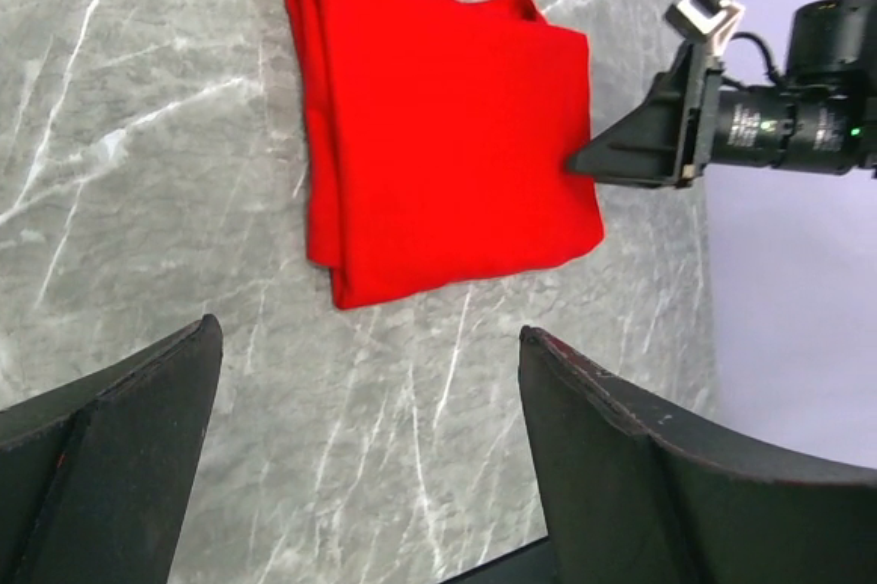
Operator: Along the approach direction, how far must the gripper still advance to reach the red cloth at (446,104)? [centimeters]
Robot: 25.5
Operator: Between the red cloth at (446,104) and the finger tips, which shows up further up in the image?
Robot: the red cloth at (446,104)
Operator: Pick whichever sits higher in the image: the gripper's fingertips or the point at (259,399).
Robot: the gripper's fingertips
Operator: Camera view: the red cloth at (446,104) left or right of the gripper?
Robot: right
